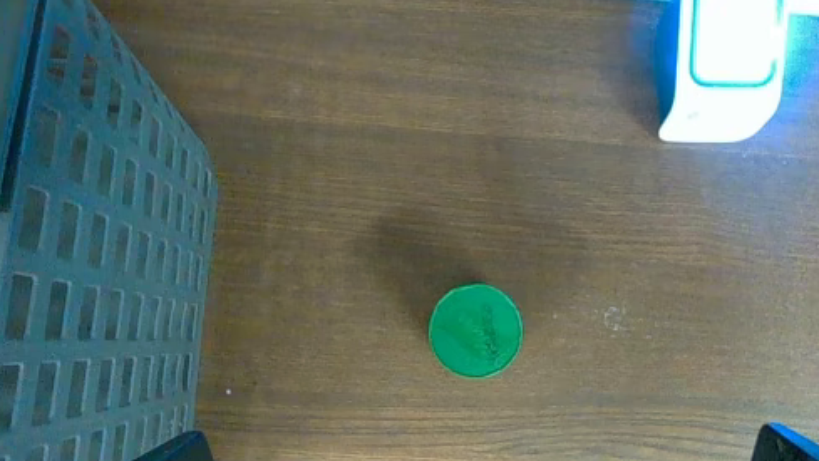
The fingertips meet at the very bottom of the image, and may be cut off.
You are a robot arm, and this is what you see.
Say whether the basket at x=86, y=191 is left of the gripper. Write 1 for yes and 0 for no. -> 1
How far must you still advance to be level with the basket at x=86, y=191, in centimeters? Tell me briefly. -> Estimated 17.1 cm.
